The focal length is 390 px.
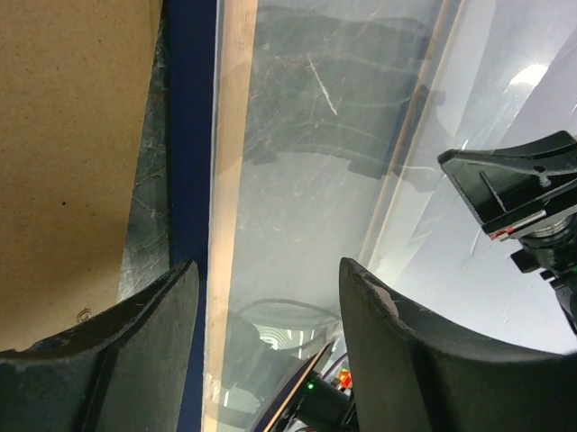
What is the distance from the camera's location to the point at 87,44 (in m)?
0.088

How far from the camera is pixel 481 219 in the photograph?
14.36 inches

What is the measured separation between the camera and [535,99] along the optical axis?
51.7 centimetres

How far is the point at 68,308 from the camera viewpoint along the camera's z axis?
0.115 meters

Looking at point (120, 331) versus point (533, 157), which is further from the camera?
point (533, 157)

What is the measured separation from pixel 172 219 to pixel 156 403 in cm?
7.1

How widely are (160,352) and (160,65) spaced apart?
80 mm

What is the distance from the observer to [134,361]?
0.077 m

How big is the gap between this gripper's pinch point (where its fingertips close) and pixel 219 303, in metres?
0.033

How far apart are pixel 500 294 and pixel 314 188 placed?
0.529m

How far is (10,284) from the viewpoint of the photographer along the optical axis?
3.73 inches

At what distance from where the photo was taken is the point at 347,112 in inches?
10.50

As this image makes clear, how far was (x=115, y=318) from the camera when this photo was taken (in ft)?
0.283

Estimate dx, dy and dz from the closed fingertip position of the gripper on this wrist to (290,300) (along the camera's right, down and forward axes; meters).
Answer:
(0.010, 0.054, 0.190)

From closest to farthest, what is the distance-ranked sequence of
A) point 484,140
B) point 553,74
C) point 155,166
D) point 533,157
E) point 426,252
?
point 155,166, point 533,157, point 553,74, point 484,140, point 426,252

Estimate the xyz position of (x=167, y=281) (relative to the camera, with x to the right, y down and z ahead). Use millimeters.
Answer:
(-36, 19, 113)

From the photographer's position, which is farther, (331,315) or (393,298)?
(331,315)

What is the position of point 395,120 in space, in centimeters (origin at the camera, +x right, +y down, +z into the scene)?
(10.7, -9.7, 39.8)

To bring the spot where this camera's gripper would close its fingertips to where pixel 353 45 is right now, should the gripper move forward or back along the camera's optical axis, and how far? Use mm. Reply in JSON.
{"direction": "forward", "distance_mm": 82}

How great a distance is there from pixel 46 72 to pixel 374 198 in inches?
16.49

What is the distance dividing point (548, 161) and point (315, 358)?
0.375 m

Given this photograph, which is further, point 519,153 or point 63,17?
point 519,153

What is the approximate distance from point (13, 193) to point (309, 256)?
0.261 metres

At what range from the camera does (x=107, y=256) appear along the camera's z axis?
0.121m

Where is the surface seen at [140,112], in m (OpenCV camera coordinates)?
(-0.042, -0.029, 0.109)

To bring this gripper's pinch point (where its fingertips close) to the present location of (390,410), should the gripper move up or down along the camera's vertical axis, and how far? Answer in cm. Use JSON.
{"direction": "down", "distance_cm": 2.2}

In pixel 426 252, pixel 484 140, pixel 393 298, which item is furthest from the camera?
pixel 426 252
